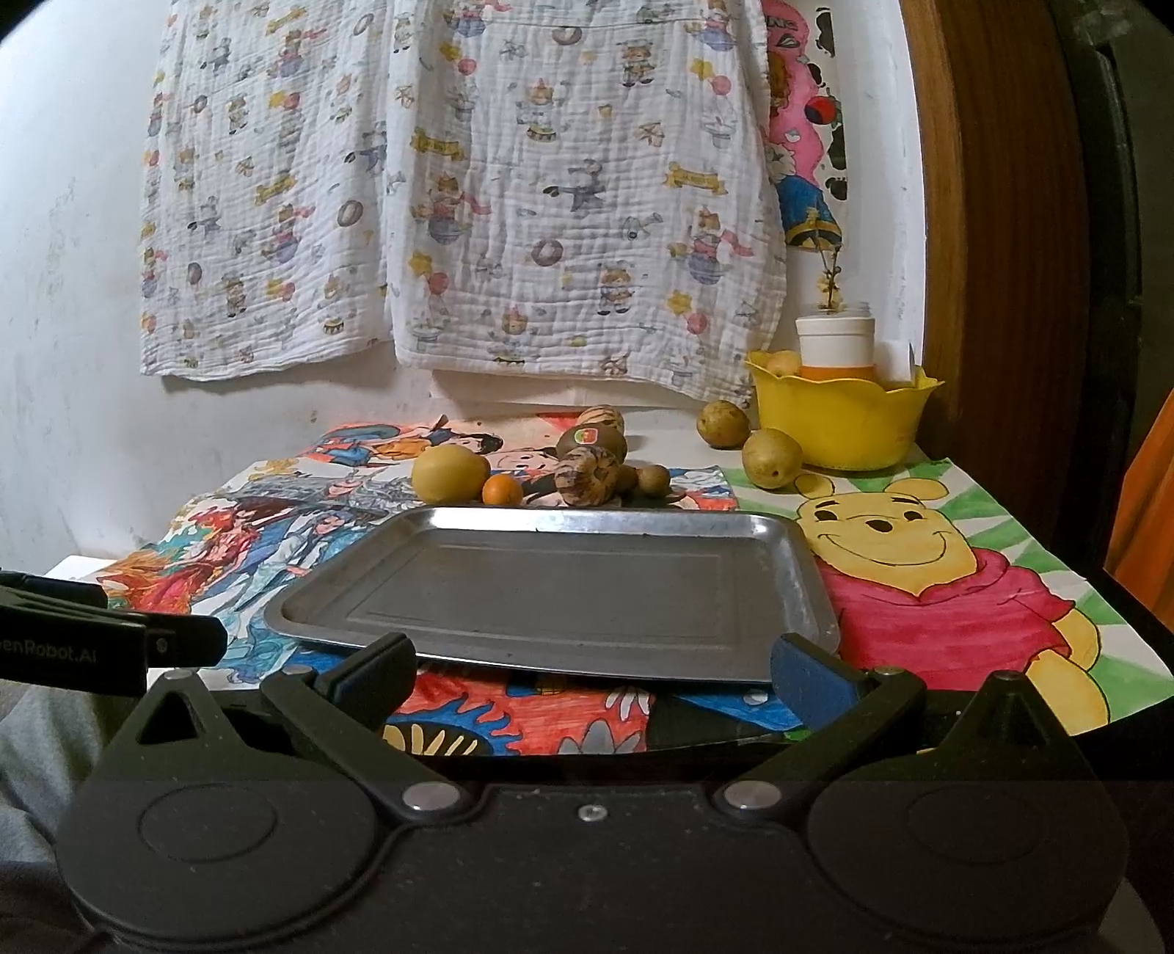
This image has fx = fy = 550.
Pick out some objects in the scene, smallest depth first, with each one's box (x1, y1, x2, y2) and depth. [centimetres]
- silver metal tray: [265, 506, 839, 682]; 31.4 cm
- small orange fruit: [481, 473, 524, 507]; 43.5 cm
- yellow round fruit: [411, 444, 489, 505]; 44.1 cm
- yellow round fruit: [742, 429, 803, 490]; 45.3 cm
- yellow plastic bowl: [746, 352, 942, 471]; 46.5 cm
- white plastic container: [796, 303, 875, 379]; 47.2 cm
- yellow round fruit: [765, 350, 801, 376]; 55.1 cm
- white patterned cloth: [143, 0, 786, 402]; 55.7 cm
- yellow round fruit: [696, 401, 751, 449]; 58.1 cm

